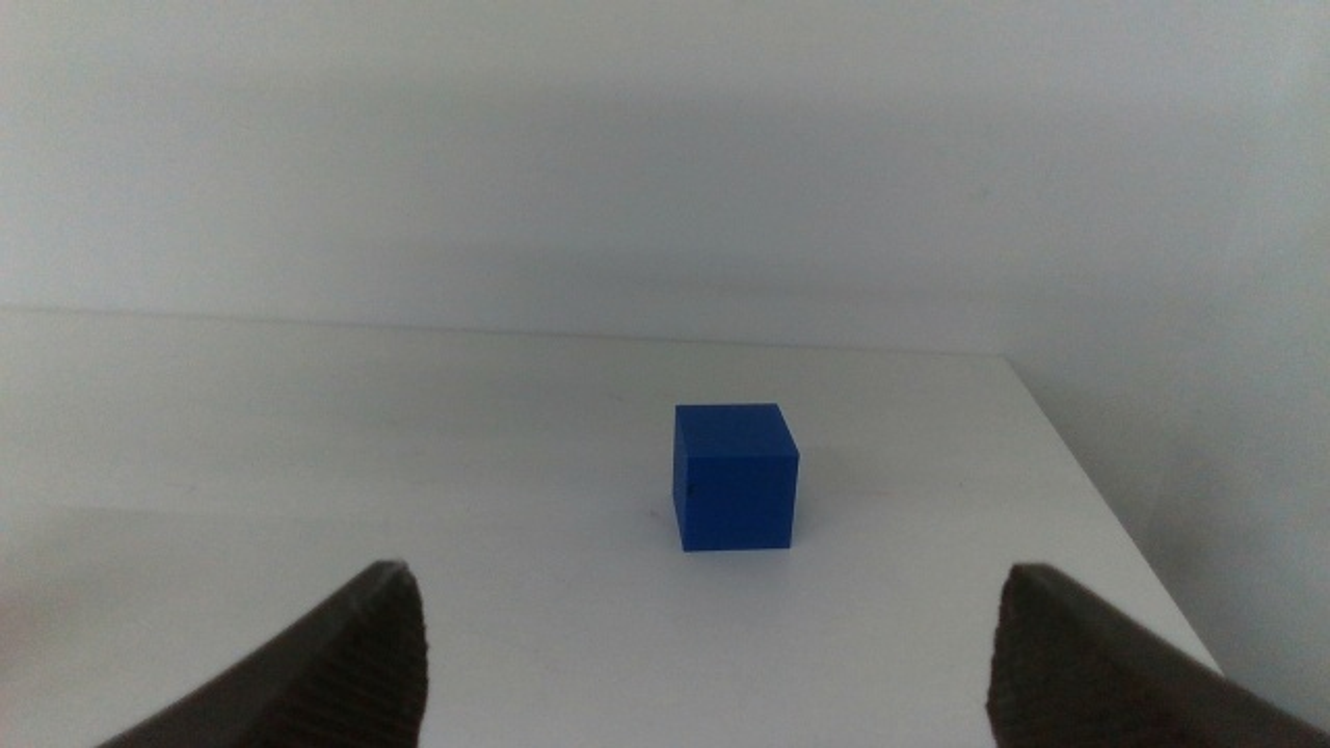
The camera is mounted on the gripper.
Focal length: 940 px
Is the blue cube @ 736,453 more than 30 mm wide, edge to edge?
yes
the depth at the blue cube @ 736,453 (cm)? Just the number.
41.0
